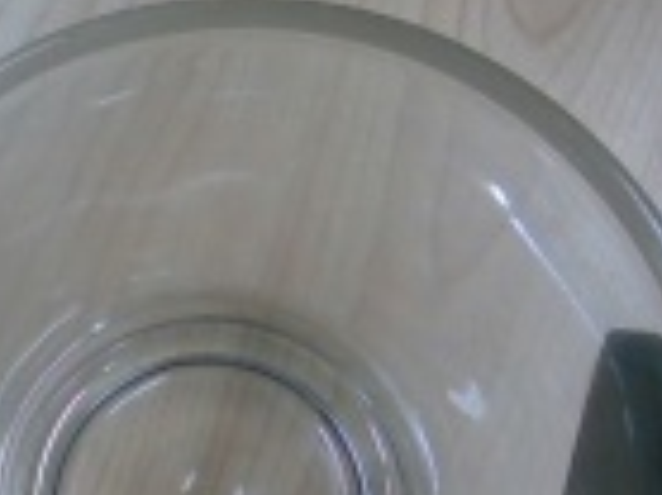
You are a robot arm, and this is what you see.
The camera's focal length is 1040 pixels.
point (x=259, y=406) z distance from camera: 6 in
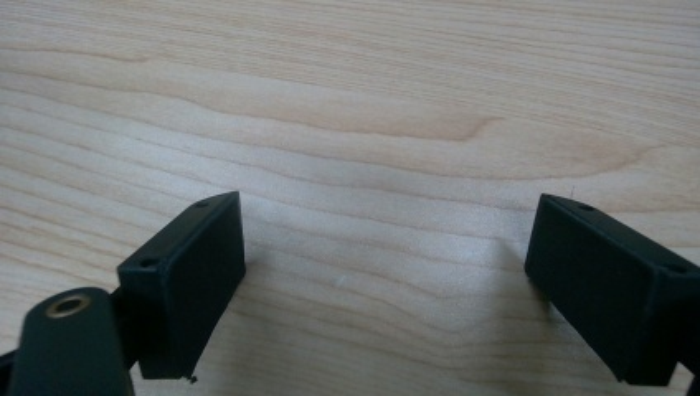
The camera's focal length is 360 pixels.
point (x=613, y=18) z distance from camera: 6 in
